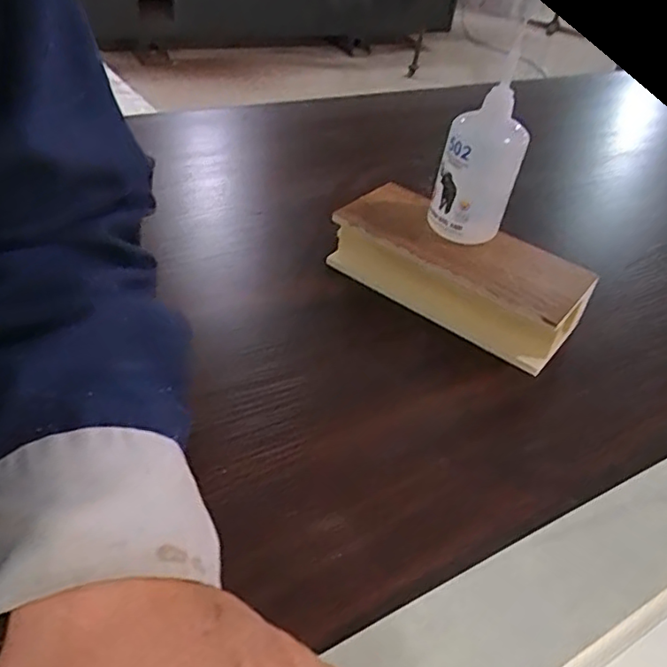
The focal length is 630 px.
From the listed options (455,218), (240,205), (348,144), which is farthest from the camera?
(240,205)

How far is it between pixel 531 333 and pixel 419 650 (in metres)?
0.196

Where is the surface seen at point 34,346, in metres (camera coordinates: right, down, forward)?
(-0.115, 0.005, 0.241)

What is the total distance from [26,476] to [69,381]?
1.55 inches

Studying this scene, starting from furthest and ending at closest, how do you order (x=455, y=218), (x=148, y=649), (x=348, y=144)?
(x=348, y=144)
(x=455, y=218)
(x=148, y=649)

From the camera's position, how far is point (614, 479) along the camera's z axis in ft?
1.066

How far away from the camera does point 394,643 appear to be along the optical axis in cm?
24.7

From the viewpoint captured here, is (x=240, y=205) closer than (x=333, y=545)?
No

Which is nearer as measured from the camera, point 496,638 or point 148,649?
point 148,649

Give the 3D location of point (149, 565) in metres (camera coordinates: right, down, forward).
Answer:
(-0.060, 0.076, 0.205)

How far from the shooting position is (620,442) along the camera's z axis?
347mm

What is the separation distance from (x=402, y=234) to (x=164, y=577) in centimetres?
26.3

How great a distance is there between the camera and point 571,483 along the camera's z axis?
12.61 inches

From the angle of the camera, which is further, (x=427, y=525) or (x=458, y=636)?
(x=427, y=525)

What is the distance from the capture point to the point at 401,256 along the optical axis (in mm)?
396

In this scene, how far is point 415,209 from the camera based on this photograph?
0.448 metres

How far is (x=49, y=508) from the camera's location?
20.6 centimetres

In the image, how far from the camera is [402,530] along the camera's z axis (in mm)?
294

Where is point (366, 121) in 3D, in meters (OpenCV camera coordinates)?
(0.036, -0.232, 0.690)

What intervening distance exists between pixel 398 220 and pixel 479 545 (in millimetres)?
225

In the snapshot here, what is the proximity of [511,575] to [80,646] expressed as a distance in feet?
0.605

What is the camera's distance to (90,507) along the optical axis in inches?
8.14

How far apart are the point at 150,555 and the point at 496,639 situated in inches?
5.75
